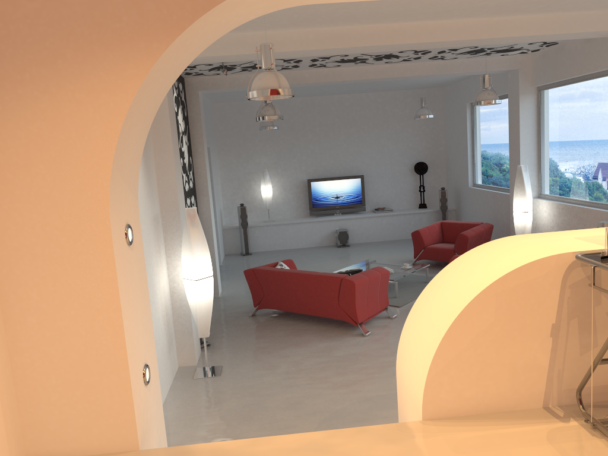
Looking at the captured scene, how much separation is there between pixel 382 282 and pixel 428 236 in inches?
124

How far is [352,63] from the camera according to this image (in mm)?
7872

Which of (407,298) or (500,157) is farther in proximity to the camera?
(500,157)

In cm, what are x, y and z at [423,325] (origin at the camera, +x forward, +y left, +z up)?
(266, -60, -49)

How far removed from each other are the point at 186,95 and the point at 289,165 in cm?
480

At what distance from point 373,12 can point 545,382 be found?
3703mm

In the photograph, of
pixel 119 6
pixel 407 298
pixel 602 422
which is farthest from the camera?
pixel 407 298

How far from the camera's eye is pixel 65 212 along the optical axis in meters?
2.21

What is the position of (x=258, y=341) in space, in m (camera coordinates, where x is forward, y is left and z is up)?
(6.46, 0.56, -1.39)

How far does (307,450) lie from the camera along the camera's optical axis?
228 centimetres

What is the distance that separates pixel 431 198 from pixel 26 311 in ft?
38.3

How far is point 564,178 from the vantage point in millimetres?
7973

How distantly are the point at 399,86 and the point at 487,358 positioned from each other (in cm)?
1015

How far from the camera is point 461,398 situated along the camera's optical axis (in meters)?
2.45

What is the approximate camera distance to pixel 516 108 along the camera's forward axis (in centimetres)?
862

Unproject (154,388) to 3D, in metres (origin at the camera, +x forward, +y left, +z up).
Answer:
(2.74, 0.78, -0.83)

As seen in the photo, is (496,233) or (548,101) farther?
(496,233)

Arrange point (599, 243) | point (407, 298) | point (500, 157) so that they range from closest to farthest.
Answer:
point (599, 243) → point (407, 298) → point (500, 157)

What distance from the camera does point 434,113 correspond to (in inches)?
501

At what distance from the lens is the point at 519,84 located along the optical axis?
27.8 ft

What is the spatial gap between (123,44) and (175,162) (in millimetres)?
3532

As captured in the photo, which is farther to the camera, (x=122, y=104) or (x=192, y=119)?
(x=192, y=119)

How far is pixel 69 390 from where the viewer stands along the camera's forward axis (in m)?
2.32
